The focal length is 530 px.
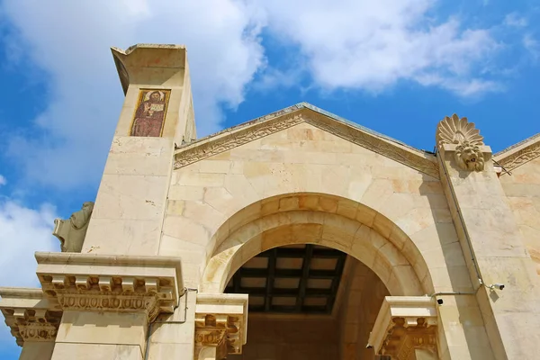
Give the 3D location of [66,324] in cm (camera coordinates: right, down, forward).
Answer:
(-367, 260, 955)

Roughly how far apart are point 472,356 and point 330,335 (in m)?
11.0

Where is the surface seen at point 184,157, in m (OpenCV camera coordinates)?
(-2.13, -0.57, 13.11)

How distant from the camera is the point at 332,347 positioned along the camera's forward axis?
20234 mm

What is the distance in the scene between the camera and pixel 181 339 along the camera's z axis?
10.0 m

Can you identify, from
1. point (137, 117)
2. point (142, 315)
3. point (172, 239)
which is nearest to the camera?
point (142, 315)

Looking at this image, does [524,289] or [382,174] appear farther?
[382,174]

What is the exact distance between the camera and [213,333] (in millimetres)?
10570

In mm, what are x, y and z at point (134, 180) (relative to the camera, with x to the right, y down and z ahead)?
(-3094, 10, 12109)

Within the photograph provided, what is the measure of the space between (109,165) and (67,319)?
13.1ft

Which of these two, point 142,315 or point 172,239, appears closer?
point 142,315

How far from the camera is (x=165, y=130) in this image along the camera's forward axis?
13312mm

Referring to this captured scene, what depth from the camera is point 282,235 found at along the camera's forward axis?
43.2 ft

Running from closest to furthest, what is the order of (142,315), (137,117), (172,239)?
(142,315) → (172,239) → (137,117)

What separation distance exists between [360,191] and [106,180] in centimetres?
591

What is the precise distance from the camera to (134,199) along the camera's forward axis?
462 inches

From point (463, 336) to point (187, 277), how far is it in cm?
559

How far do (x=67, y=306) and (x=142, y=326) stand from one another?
4.81 ft

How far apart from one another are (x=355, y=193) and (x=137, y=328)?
5877 millimetres

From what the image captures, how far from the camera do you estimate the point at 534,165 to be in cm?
1375

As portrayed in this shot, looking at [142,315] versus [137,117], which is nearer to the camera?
[142,315]

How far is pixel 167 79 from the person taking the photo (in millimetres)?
14445

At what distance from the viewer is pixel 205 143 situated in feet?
43.8
